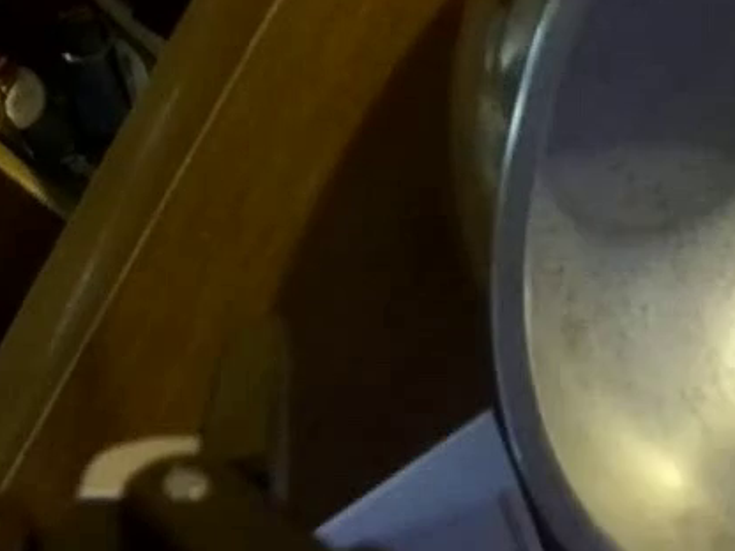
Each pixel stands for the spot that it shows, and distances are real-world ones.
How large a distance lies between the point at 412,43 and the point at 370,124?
18mm

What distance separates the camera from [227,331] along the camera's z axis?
0.838ft

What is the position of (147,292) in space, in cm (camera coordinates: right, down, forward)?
(-4.2, 0.3, 24.6)

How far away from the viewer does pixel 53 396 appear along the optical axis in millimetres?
247

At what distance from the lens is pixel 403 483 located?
0.959ft

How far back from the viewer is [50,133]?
1.983 ft

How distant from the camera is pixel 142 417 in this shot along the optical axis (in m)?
0.254

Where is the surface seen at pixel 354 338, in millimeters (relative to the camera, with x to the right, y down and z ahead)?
(-3, 13, 270)

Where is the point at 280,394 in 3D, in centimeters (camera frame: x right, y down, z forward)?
(-1.0, 1.3, 14.5)

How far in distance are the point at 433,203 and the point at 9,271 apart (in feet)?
1.358

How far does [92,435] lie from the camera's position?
0.251m

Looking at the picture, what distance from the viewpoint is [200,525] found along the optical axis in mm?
113

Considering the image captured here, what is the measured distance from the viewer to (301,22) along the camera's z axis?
0.242 meters

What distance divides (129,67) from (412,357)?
0.378 metres

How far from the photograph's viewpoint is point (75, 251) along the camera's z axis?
261mm

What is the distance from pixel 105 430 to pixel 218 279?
0.036 meters
